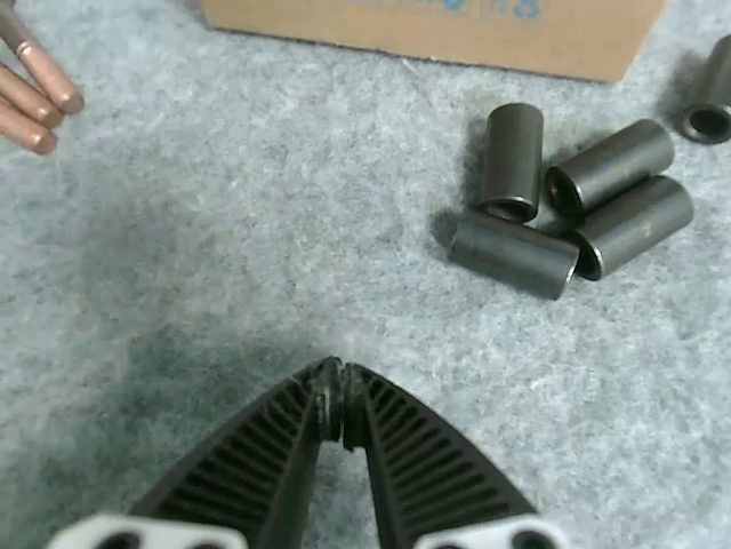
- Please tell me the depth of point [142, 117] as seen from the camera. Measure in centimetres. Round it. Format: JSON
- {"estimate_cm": 18}
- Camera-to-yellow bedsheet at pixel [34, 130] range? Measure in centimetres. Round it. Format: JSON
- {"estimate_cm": null}
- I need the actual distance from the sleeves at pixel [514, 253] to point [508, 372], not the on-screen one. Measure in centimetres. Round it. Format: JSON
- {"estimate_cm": 3}
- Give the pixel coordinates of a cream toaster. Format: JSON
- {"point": null}
